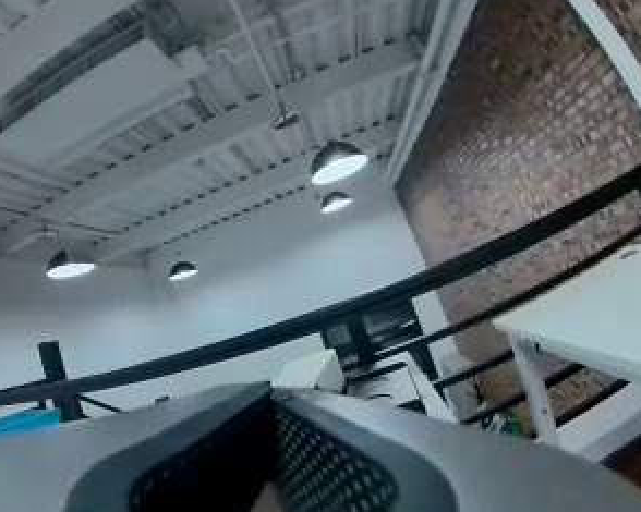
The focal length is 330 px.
* **the spot at (57, 5) depth:** 1.1m.
* **the spot at (22, 101) distance to camera:** 1.6m.
* **the spot at (550, 181) distance from viewpoint:** 2.1m.
* **measured distance the spot at (450, 269) to the spot at (456, 55):** 2.3m.
